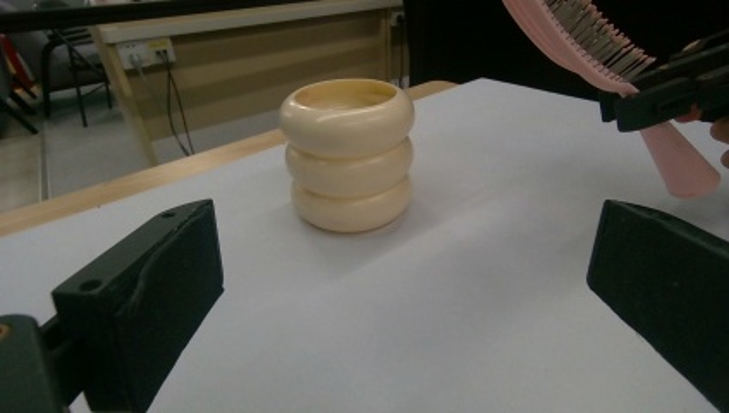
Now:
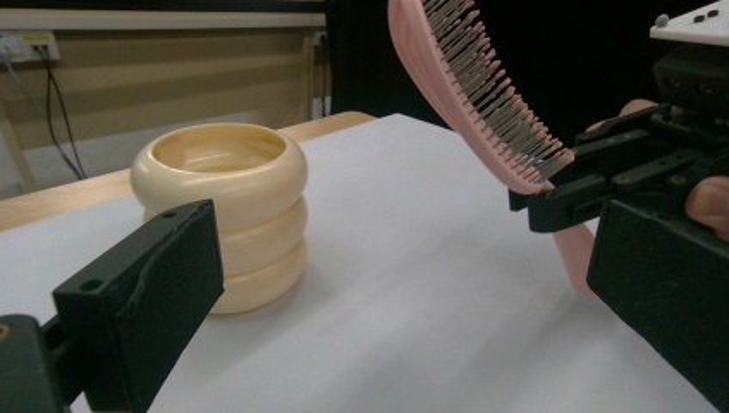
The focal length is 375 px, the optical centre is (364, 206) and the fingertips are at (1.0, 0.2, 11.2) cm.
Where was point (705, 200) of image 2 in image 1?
out of view
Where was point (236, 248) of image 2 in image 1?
[354, 176]
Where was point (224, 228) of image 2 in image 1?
[345, 155]
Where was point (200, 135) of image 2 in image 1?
[322, 91]
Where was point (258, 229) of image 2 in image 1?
[373, 160]
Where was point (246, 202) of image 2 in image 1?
[364, 134]
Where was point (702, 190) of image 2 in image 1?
out of view
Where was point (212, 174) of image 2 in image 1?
[340, 111]
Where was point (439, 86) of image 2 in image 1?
[539, 21]
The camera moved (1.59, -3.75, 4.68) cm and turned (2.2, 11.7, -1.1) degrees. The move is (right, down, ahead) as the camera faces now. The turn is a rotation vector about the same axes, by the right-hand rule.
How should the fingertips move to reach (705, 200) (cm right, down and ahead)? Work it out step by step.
Match in image 1: out of view, so can't triangulate
Depth by eye ~ 17.6 cm
Right of the camera ~ 16.2 cm
Down from the camera ~ -0.3 cm
Offset = (right, down, depth) - fingertips = (16.2, -0.3, 17.6) - (1.0, 0.2, 11.2) = (15.2, -0.5, 6.4) cm
Between the fingers? no
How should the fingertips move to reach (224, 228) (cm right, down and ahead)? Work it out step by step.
Match in image 1: (345, 155)
Lens distortion: small
Corrected for the turn = (345, 155) rotated by (-2.2, -11.7, 1.1) degrees = (267, 167)
Disparity in y = 167 - 228 = -61 px
Pixels from centre = 167 - 206 = -39 px
Depth = (focal length * move down - pixels from centre * move ahead) / disparity = (375 * (-3.75) - (-39) * 4.68) / (-61) = (-1406.25 - (-182.52)) / (-61) = -1223.73 / (-61) = 20.1 cm
Right of the camera = (x - centre x) * depth / focal length = (224 - 364) * 20.1 / 375 = -7.5 cm
Down from the camera = (y - centre y) * depth / focal length = (228 - 206) * 20.1 / 375 = 1.2 cm
Offset = (right, down, depth) - fingertips = (-7.5, 1.2, 20.1) - (1.0, 0.2, 11.2) = (-8.5, 1.0, 8.9) cm
Between the fingers? no
